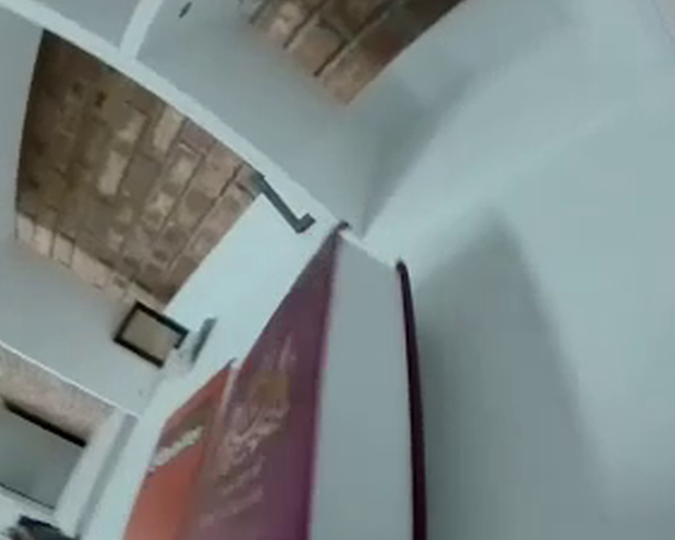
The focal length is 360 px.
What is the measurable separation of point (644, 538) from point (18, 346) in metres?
0.956

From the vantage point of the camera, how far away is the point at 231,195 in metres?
0.693

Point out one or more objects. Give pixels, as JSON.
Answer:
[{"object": "maroon book", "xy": [344, 488]}]

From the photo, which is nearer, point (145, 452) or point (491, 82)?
point (491, 82)

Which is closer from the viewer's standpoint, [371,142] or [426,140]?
[426,140]

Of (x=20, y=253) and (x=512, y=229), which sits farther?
(x=20, y=253)

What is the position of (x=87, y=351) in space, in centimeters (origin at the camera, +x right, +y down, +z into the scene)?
(-57.4, 15.2, 72.7)

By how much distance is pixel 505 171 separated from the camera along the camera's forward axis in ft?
0.810

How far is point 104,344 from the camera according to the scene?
2.502 feet

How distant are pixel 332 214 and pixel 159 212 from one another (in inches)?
21.86

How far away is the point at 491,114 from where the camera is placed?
1.012 ft

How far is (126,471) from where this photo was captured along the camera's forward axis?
56.0 centimetres

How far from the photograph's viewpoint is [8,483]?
5.263 feet

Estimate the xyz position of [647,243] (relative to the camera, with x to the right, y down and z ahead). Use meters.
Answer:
(0.129, -0.020, 0.134)

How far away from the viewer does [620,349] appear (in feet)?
0.373

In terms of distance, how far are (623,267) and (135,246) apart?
89.6 cm

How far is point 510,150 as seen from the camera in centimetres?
25.7

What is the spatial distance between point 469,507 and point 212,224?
0.723 m
